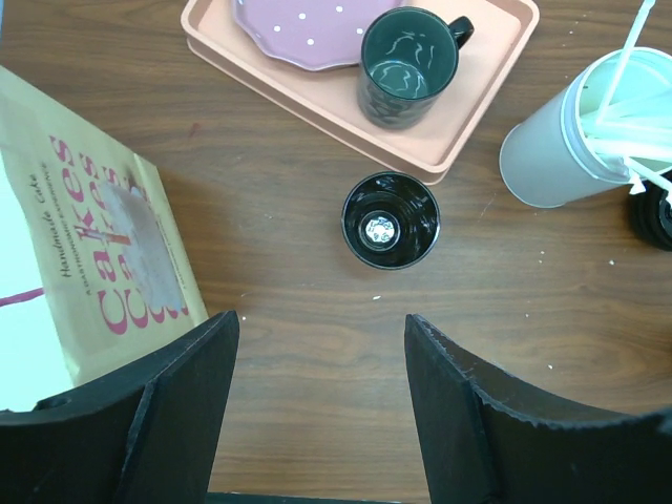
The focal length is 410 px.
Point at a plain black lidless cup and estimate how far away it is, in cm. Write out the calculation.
Pixel: (410, 46)
Edge pixels: (362, 45), (449, 83)
Size in pixels = sqrt((449 - 362)^2 + (83 - 45)^2) = 95 px
Real size: about 8.7 cm
Distance = focal length * real size / size in pixels = 410 * 8.7 / 95 = 37.5 cm
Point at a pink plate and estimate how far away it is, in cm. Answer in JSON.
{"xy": [311, 34], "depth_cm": 44.9}
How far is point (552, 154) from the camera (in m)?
0.36
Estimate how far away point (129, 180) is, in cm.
36.5
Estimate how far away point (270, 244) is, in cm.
46.5
